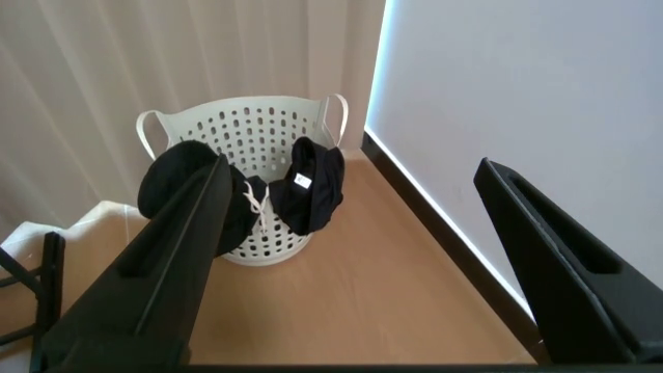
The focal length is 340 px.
Q1. Is it the case that point (194, 78) lies farther from the camera than point (379, 243)? Reply YES or NO.
A1. NO

Q2. Is it the case that point (606, 80) lies farther from the camera than point (275, 176)? Reply YES or NO.
A2. NO

Q3. Is it the case that point (386, 231) lies farther from the camera than point (439, 43)? Reply YES or NO.
A3. YES

Q4. What's the range from the camera to point (426, 160) (metres)? Number only.
A4. 0.952

